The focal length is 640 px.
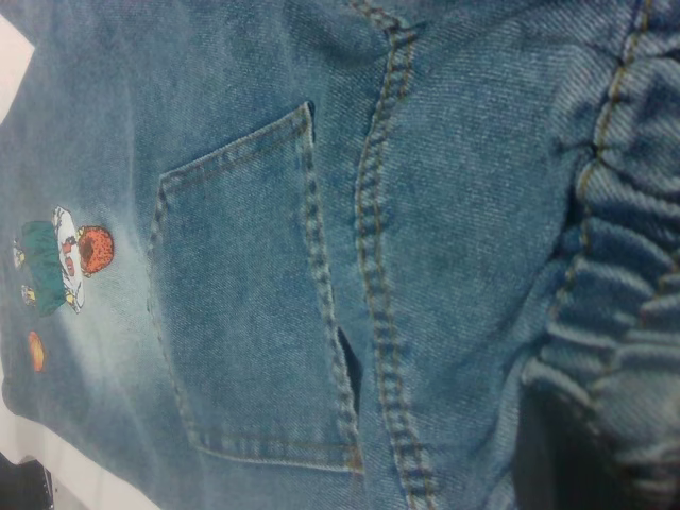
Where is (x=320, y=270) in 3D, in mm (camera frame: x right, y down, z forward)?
(-4, 3, 200)

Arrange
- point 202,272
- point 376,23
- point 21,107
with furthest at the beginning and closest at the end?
1. point 21,107
2. point 202,272
3. point 376,23

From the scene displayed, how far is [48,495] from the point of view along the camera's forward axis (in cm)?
44.5

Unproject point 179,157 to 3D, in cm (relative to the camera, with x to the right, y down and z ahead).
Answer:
(-6.2, -4.1, 25.8)

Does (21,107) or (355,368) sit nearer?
(355,368)

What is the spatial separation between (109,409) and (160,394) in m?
0.064

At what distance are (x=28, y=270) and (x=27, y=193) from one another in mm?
51

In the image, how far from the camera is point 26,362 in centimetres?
44.4

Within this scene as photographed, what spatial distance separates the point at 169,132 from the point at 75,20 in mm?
96

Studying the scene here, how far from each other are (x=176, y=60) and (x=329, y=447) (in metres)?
0.155

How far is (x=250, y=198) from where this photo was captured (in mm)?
226

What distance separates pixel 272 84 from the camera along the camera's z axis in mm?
209

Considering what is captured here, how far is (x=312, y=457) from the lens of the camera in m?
0.219

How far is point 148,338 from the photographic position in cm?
30.0

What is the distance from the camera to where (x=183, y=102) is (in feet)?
0.821

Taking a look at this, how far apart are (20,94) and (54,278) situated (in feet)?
0.359

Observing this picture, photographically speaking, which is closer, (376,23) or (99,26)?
(376,23)

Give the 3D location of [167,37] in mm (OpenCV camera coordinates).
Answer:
(-65, -86, 251)

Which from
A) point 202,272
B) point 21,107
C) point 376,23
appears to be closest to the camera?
point 376,23

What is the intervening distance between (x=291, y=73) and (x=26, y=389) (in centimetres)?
35.3

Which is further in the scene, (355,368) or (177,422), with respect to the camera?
(177,422)

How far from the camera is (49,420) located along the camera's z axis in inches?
16.67

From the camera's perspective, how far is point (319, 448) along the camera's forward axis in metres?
0.216
